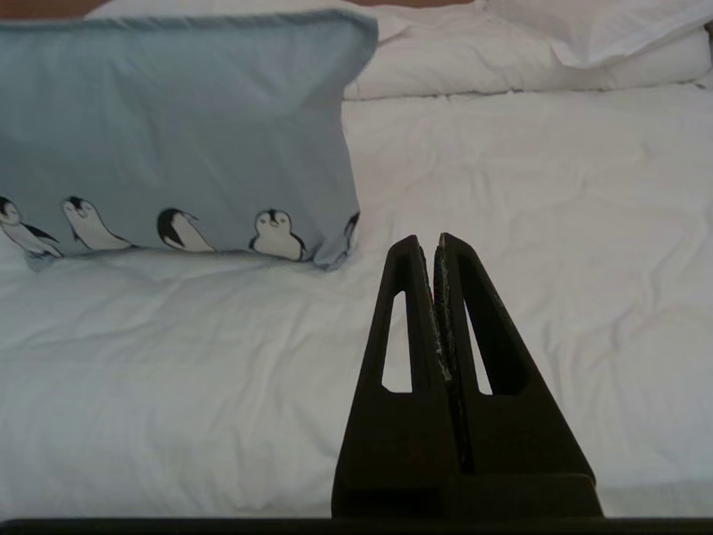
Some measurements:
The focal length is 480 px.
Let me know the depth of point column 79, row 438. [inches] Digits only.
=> 18.7
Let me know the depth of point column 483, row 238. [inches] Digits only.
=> 26.5
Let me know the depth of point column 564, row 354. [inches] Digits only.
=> 19.5
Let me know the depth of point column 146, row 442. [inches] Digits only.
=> 18.3
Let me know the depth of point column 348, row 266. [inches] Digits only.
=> 25.5
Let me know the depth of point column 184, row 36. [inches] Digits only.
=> 20.0
